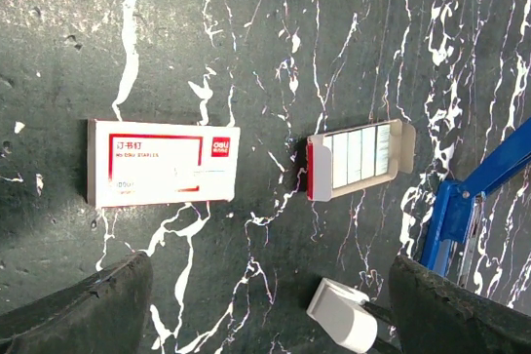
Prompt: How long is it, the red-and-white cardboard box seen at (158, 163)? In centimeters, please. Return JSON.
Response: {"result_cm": 6.9}

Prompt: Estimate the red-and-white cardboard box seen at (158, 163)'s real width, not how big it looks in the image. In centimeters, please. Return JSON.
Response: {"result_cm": 3.6}

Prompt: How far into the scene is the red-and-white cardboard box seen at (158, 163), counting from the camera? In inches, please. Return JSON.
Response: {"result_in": 7.4}

